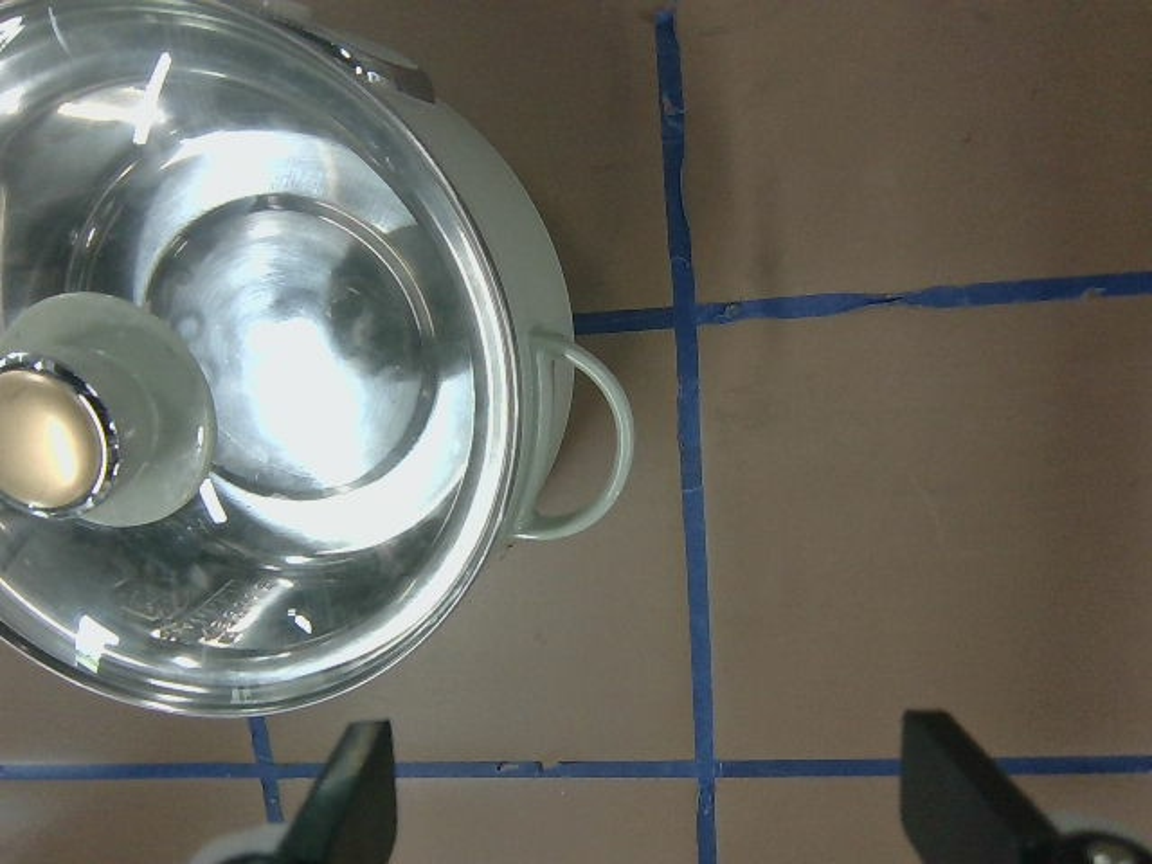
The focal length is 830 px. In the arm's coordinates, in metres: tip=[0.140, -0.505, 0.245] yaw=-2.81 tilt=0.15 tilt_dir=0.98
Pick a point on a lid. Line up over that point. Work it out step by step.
Lid: pixel (202, 171)
Where the gripper would land: (666, 462)
Offset right in the picture ~ -0.176 m
Offset up in the picture ~ 0.130 m
Picture right, in the arm's axes = (cos(yaw), sin(yaw)) = (cos(-2.81), sin(-2.81)) = (-0.946, -0.326)
Picture up, in the arm's axes = (-sin(yaw), cos(yaw)) = (0.326, -0.946)
Move = offset right * picture right + offset up * picture up = -0.176 * (-0.946, -0.326) + 0.130 * (0.326, -0.946) = (0.209, -0.066) m
Target = tip + move = (0.140, -0.505) + (0.209, -0.066) = (0.349, -0.571) m
Distance to move = sqrt(0.209**2 + (-0.066)**2) = 0.219 m
Already lined up (within 0.02 m)? 0.219 >= 0.02, so no
